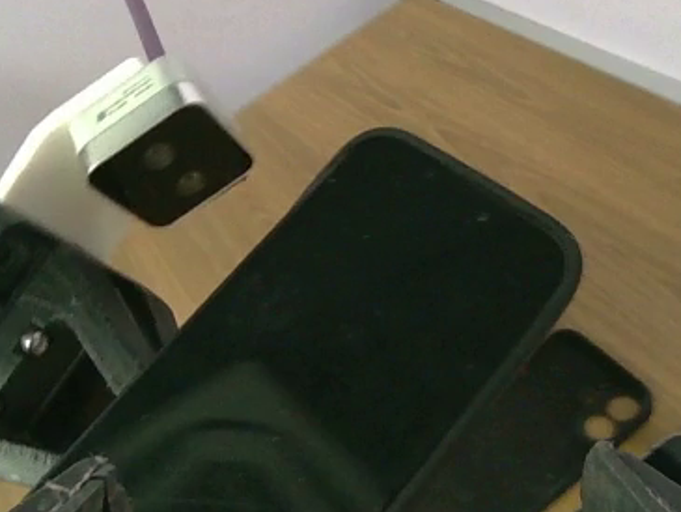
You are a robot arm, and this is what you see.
Depth to pixel <157, 497>, please. Answer: 7.0 in
What is the direct line distance between pixel <549, 473> and pixel <389, 243>? Answer: 10.1 in
I'd like the distance from the camera to pixel <549, 473>. Answer: 15.4 in
I want to know how far pixel <517, 243> is from the camera. Answer: 7.2 in
